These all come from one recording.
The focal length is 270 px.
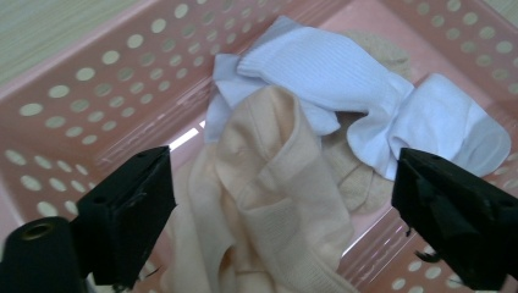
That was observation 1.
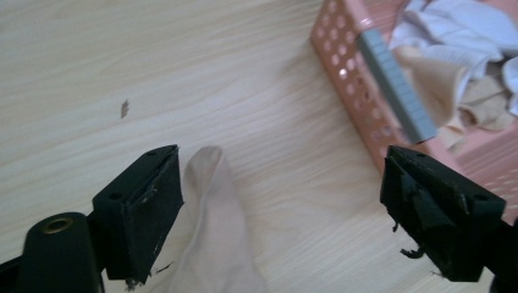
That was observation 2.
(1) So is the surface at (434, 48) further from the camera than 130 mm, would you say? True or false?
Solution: true
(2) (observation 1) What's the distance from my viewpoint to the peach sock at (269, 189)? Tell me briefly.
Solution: About 135 mm.
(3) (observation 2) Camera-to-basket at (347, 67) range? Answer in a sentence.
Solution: The camera is 219 mm from the basket at (347, 67).
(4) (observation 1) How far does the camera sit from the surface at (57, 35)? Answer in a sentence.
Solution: It's about 219 mm away.
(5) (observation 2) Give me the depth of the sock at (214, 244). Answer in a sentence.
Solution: The camera is 204 mm from the sock at (214, 244).
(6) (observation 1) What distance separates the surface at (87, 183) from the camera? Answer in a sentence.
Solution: I'd say 161 mm.
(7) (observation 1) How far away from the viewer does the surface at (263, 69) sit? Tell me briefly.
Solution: Roughly 185 mm.
